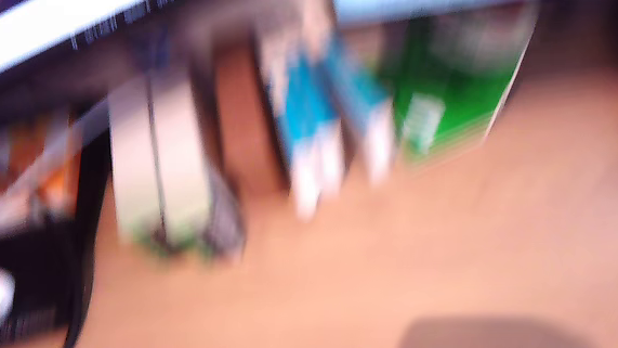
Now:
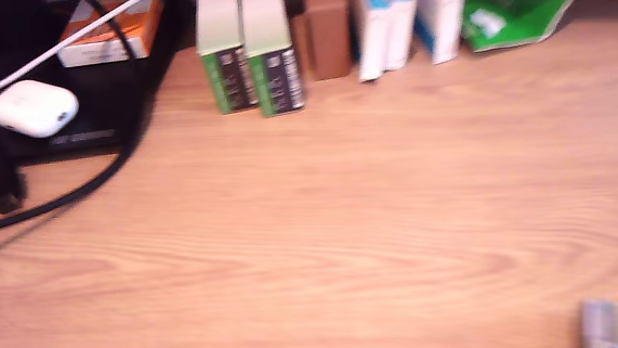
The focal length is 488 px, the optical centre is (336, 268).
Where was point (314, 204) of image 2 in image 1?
out of view
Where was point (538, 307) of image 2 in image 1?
out of view
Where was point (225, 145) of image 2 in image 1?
[172, 307]
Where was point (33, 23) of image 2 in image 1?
out of view
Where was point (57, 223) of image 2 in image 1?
out of view
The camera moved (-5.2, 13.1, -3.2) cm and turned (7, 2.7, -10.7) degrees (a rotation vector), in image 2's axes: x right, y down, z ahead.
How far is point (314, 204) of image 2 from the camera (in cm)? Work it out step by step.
In image 1: out of view, so can't triangulate
Estimated depth ~ 30.2 cm
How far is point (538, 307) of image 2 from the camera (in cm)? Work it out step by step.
In image 1: out of view, so can't triangulate
Estimated depth ~ 23.8 cm
